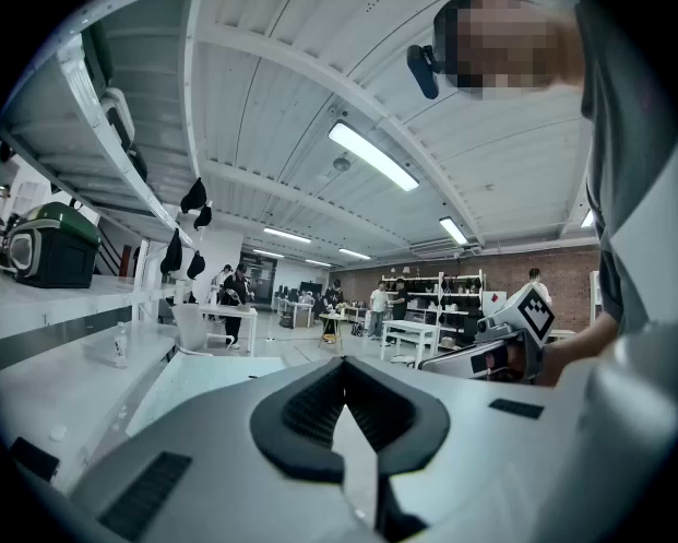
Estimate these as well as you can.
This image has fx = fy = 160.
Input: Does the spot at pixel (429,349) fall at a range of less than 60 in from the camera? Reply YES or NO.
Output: NO
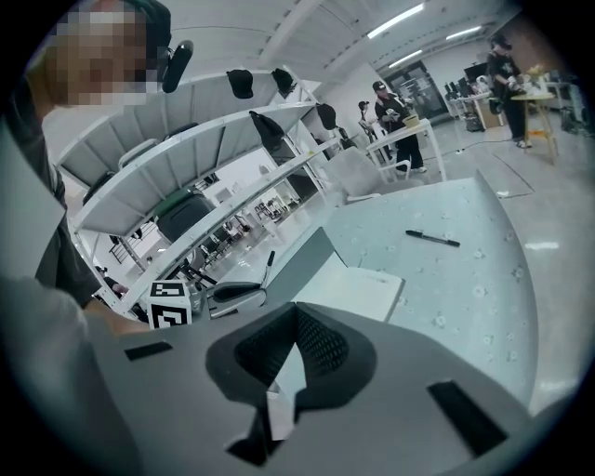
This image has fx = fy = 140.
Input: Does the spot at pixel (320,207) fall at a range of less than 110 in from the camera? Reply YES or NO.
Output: YES
